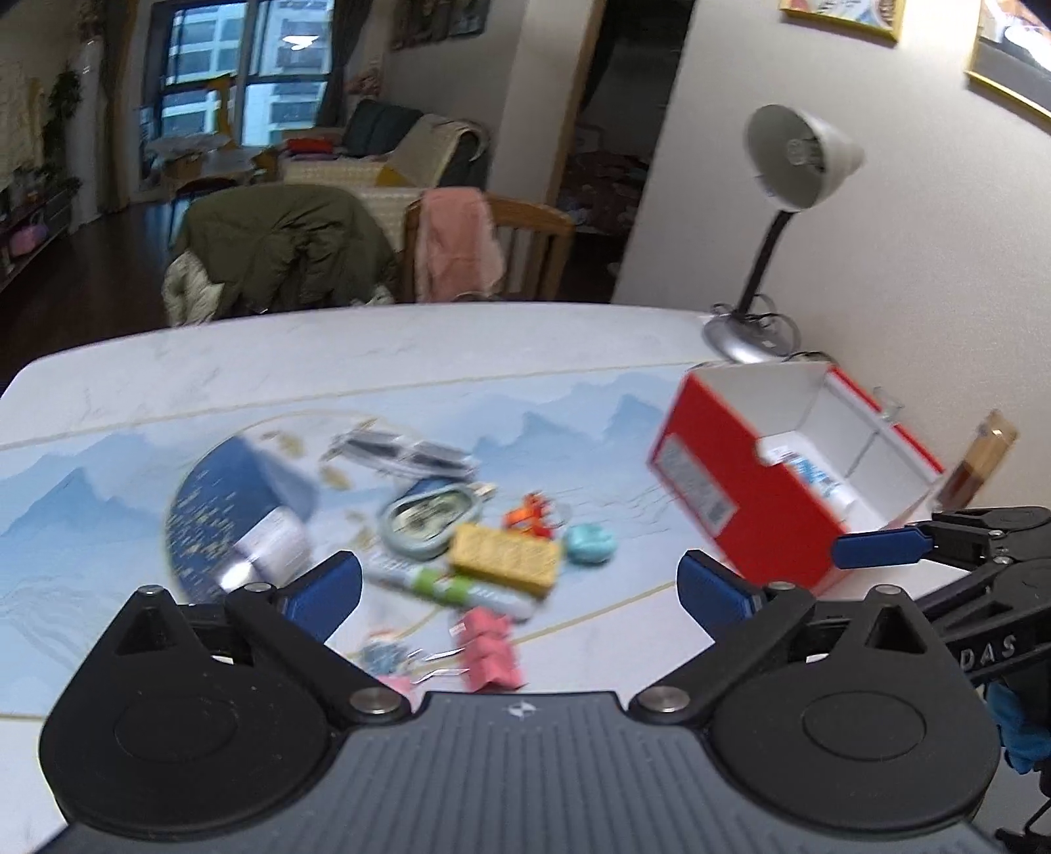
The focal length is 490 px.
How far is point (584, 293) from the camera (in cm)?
291.6
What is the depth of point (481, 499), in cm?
39.3
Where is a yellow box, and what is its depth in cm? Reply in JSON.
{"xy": [523, 561], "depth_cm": 32.6}
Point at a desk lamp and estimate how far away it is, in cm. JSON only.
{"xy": [801, 155], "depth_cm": 48.2}
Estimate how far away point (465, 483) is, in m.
0.415
